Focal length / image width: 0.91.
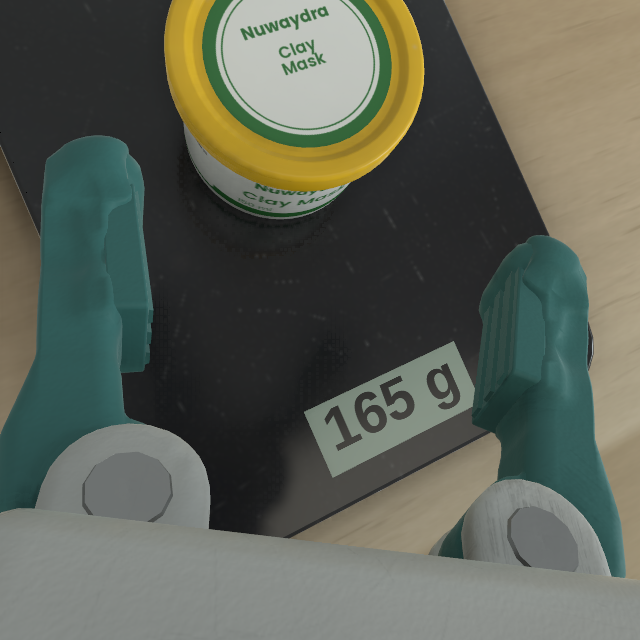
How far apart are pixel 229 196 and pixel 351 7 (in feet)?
0.216

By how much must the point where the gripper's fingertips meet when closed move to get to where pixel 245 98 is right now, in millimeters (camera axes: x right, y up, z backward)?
(-21, 39, -30)

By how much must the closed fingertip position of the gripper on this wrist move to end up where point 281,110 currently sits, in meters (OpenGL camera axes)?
(-0.012, 0.036, -0.032)

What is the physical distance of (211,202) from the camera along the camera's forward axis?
199 millimetres

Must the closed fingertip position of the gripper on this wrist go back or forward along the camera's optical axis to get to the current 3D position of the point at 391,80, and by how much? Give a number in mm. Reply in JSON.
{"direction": "forward", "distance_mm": 40}

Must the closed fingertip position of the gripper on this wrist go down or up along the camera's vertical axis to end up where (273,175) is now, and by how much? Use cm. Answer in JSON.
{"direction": "up", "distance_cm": 1.9}

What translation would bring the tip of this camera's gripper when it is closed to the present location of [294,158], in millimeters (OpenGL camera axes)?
(-8, 23, -31)

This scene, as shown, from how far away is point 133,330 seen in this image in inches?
3.44

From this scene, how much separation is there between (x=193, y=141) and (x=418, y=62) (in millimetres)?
69

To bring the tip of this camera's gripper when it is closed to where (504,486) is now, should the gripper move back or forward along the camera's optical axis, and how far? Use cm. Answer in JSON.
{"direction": "back", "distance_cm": 4.5}

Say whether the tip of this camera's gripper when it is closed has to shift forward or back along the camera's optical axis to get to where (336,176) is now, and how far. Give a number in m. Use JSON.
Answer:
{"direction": "forward", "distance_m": 0.032}

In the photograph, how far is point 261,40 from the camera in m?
0.154

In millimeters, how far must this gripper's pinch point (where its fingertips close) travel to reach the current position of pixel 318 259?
83

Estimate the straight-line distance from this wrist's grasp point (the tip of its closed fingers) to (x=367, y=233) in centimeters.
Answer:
9.0

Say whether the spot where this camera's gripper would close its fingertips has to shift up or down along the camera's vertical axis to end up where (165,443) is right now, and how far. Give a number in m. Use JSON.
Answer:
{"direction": "down", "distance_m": 0.033}

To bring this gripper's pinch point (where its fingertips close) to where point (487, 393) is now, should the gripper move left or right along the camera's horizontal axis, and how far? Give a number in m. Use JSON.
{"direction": "right", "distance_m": 0.027}

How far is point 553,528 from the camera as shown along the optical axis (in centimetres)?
7.4

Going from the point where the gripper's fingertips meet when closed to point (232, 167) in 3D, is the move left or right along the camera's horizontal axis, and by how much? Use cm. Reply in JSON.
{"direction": "left", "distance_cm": 2.4}

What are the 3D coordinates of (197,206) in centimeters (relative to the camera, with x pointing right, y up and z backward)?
(-4.1, 3.8, -19.8)

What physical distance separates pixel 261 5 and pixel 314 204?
0.059 metres
